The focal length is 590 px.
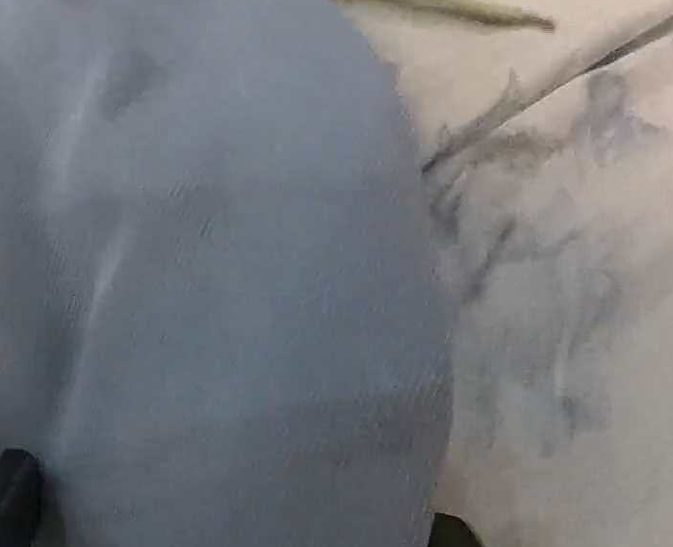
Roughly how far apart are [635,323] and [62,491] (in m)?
0.165

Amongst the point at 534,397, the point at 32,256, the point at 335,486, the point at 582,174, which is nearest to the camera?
the point at 335,486

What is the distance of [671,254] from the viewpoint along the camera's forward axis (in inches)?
6.94

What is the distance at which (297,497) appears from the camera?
0.100 metres

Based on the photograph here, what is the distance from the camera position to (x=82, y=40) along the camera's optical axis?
148 mm

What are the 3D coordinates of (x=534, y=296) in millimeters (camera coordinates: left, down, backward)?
(-60, 6, -169)

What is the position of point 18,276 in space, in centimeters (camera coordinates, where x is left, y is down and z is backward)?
(7.1, 0.0, -11.9)

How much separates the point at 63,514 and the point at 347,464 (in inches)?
2.28

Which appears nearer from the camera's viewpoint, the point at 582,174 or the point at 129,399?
the point at 129,399

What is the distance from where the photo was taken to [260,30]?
0.157m

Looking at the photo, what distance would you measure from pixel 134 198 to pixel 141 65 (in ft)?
0.147

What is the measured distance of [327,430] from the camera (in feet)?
0.344

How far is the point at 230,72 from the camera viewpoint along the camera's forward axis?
147 millimetres

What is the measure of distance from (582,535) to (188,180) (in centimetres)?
13.8

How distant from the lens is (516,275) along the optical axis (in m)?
0.171

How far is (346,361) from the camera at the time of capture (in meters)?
0.110

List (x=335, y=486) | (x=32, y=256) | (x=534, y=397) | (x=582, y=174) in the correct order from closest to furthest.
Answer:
(x=335, y=486) → (x=32, y=256) → (x=534, y=397) → (x=582, y=174)

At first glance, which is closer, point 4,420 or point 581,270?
point 4,420

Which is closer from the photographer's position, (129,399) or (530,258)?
(129,399)

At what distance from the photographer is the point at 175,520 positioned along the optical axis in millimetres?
99

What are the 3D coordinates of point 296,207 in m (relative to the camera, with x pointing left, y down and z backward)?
(0.008, -0.014, -0.126)

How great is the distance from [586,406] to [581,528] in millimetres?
34

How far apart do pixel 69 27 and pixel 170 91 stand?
0.042 m
